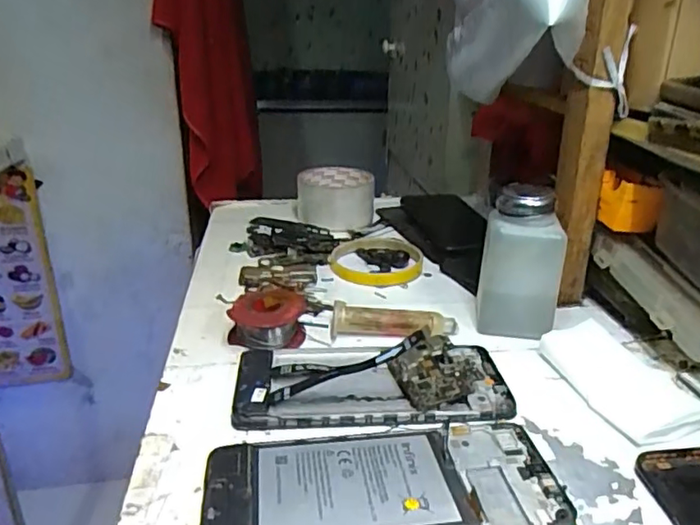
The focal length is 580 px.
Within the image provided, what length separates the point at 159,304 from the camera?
1366mm

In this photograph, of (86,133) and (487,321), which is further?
(86,133)

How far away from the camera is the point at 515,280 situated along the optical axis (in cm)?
39.9

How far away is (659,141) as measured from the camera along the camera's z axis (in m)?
0.361

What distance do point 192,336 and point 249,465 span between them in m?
0.154

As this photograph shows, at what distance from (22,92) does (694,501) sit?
4.474 ft

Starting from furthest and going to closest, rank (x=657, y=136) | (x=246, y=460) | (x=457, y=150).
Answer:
(x=457, y=150)
(x=657, y=136)
(x=246, y=460)

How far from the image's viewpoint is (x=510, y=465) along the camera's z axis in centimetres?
28.5

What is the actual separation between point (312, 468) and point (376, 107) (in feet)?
6.013

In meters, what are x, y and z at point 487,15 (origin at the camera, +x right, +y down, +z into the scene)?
(0.086, -0.155, 0.364)

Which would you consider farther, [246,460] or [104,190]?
[104,190]

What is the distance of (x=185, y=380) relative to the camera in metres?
0.358

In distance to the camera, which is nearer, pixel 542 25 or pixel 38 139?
pixel 542 25

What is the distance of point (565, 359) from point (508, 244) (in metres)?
0.086

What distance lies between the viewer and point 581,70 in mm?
407

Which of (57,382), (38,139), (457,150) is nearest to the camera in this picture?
(457,150)

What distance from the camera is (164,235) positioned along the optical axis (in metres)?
1.344

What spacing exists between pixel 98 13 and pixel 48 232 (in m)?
0.482

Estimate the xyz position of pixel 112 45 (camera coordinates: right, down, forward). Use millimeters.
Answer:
(-508, -464, 1275)

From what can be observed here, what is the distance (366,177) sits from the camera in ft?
2.160

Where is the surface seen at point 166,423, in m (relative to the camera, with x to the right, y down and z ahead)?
(-0.098, 0.086, 0.317)

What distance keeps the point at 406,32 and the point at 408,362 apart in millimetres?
770

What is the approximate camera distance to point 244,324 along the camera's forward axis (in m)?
0.389
